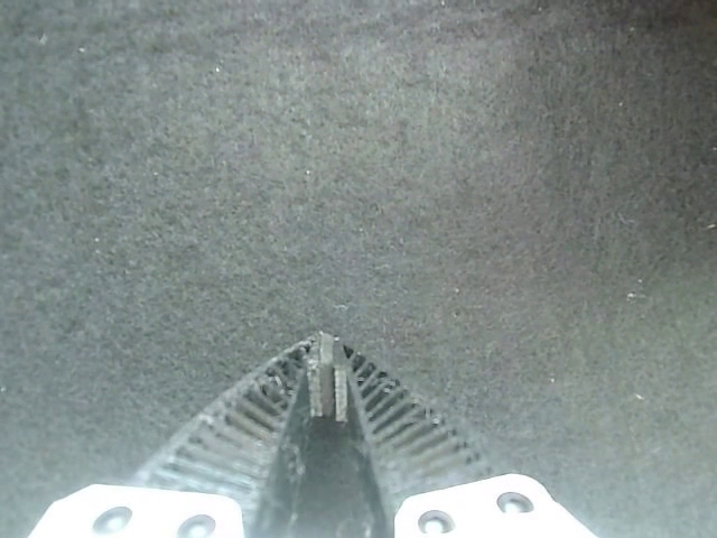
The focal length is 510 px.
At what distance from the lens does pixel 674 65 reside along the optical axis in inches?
5.62

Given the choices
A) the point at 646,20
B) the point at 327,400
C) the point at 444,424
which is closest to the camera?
the point at 444,424

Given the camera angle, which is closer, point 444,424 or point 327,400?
point 444,424

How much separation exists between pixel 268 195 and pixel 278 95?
1.11 inches

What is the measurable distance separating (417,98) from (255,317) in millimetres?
74

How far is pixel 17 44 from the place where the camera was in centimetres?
14.2

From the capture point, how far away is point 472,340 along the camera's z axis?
0.13m

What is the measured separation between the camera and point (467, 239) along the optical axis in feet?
0.45

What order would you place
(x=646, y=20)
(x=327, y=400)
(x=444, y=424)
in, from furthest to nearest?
(x=646, y=20) > (x=327, y=400) > (x=444, y=424)

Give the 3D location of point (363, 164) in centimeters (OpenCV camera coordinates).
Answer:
(0.3, -2.6, 13.9)

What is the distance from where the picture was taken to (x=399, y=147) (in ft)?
0.46

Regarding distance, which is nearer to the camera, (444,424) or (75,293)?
(444,424)

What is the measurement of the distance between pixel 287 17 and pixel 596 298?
114mm

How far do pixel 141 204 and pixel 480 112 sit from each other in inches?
3.75

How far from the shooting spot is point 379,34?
0.470ft

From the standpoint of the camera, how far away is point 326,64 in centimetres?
14.2

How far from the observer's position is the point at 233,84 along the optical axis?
0.14 metres

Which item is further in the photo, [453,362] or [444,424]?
[453,362]

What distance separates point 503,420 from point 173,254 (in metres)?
0.10

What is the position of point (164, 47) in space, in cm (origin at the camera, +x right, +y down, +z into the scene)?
(-5.3, -5.9, 14.2)

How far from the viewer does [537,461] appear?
13.1 centimetres

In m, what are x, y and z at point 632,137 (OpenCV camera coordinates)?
(0.077, -0.034, 0.140)

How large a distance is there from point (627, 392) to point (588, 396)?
0.01 metres
